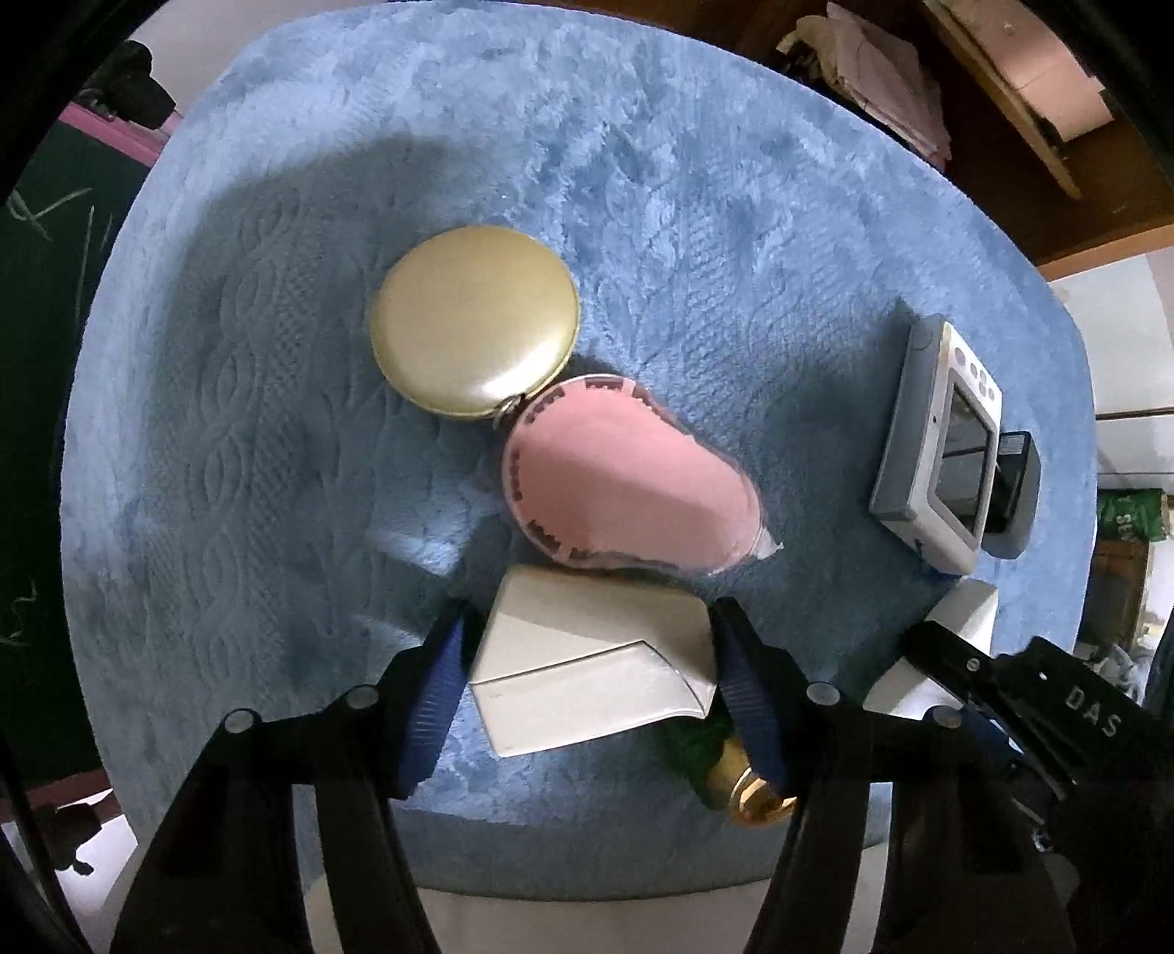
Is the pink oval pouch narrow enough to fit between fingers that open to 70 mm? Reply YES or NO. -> YES
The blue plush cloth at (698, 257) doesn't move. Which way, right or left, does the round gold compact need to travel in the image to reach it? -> right
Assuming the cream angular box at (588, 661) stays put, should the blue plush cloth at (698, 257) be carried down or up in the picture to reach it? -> down
